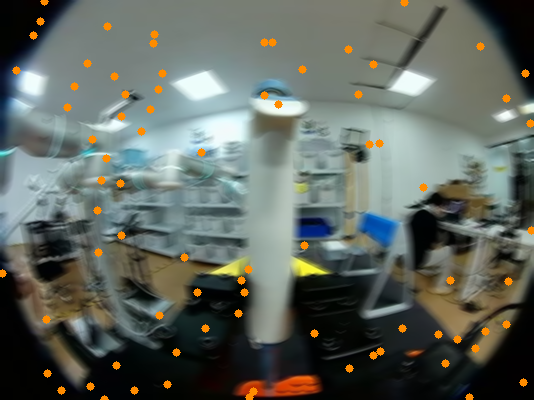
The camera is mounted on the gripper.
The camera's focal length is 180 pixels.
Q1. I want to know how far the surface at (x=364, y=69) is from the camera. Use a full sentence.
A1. Relative to the camera, the surface at (x=364, y=69) sits at a depth of 1.59 m.

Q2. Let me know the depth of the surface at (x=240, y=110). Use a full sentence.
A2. The distance between the lens and the surface at (x=240, y=110) is 2.84 m.

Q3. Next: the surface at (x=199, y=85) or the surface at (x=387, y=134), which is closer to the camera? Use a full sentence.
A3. Looking at the surface at (x=199, y=85) and the surface at (x=387, y=134), the camera sits closer to the surface at (x=199, y=85).

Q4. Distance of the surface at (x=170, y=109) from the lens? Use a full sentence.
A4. The distance between the lens and the surface at (x=170, y=109) is 2.55 m.

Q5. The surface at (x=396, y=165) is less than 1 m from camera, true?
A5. No.

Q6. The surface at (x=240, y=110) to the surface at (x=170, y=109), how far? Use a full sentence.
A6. The Euclidean distance from the surface at (x=240, y=110) to the surface at (x=170, y=109) measures 1.32 m.

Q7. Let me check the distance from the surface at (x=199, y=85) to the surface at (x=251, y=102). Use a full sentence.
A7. Measured in 3D, the distance from the surface at (x=199, y=85) to the surface at (x=251, y=102) is 1.02 m.

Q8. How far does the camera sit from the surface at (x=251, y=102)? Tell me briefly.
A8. The depth of the surface at (x=251, y=102) is 2.73 m.

